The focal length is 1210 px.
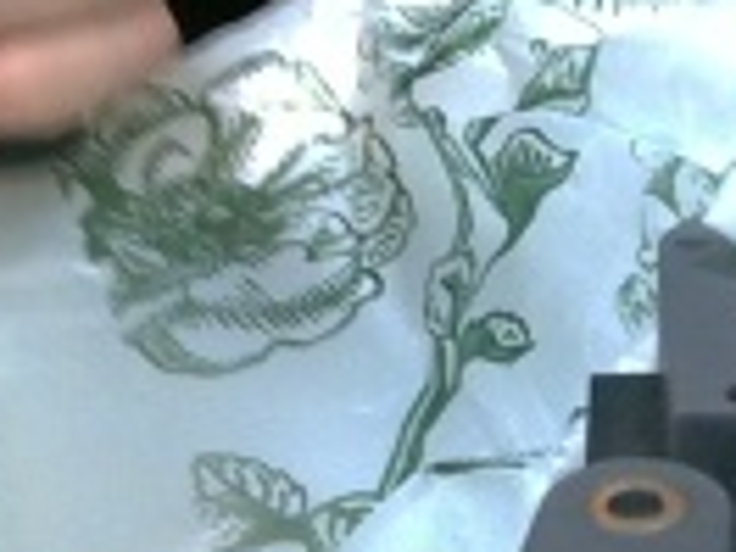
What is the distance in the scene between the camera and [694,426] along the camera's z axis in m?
0.079

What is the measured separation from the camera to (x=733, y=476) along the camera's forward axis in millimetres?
79

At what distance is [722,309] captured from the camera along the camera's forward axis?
0.090 m

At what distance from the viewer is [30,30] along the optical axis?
19.3 cm

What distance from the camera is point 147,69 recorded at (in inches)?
8.46
